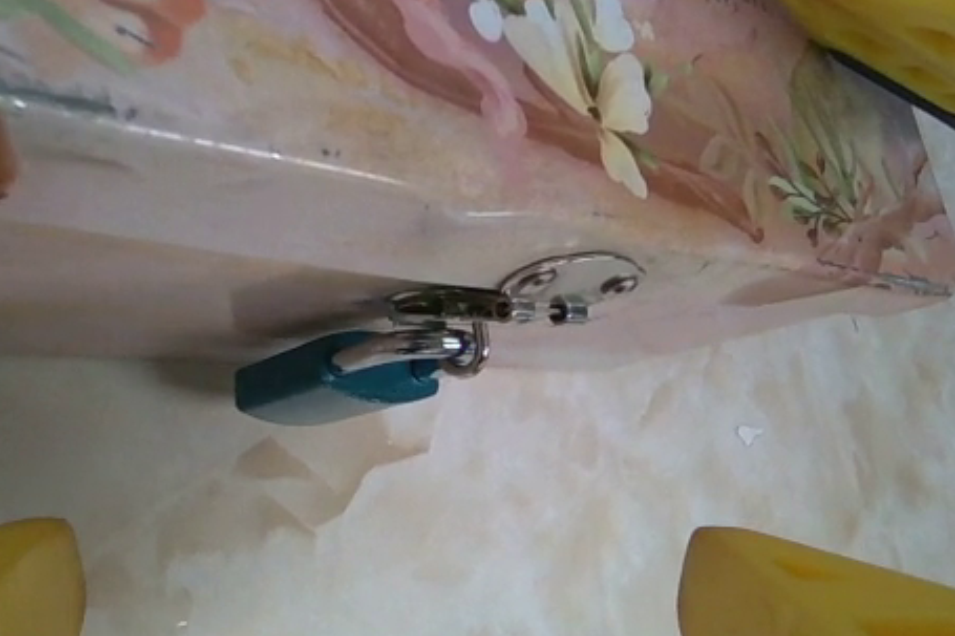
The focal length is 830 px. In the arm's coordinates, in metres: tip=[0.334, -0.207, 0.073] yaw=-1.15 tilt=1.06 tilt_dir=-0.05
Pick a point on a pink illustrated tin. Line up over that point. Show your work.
Pink illustrated tin: pixel (347, 7)
Where the gripper would land: (159, 588)
Error right in the image: about -0.027 m (measured in the arm's xy plane; from this camera angle, the point appears right of the landing spot)
Error up in the image: about 0.046 m
Image right, in the arm's axes = (cos(yaw), sin(yaw)) = (cos(-1.15), sin(-1.15)) = (0.408, -0.913)
Image up, in the arm's axes = (-sin(yaw), cos(yaw)) = (0.913, 0.408)
Move = error right * image right + error up * image up = -0.027 * (0.408, -0.913) + 0.046 * (0.913, 0.408) = (0.031, 0.043) m
New position = tip + move = (0.334, -0.207) + (0.031, 0.043) = (0.365, -0.164) m
Length of the move = sqrt(0.031^2 + 0.043^2) = 0.053 m
Lined up before moving (within 0.02 m)? 0.053 >= 0.02, so no
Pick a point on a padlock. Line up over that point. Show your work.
Padlock: pixel (336, 378)
Where the gripper would land: (159, 588)
Error right in the image: about 0.005 m
Error up in the image: about 0.028 m
Image right, in the arm's axes = (cos(yaw), sin(yaw)) = (cos(-1.15), sin(-1.15)) = (0.408, -0.913)
Image up, in the arm's axes = (-sin(yaw), cos(yaw)) = (0.913, 0.408)
Move = error right * image right + error up * image up = 0.005 * (0.408, -0.913) + 0.028 * (0.913, 0.408) = (0.028, 0.007) m
New position = tip + move = (0.334, -0.207) + (0.028, 0.007) = (0.362, -0.200) m
Length of the move = sqrt(0.028^2 + 0.007^2) = 0.029 m
Lined up before moving (within 0.02 m)? 0.029 >= 0.02, so no
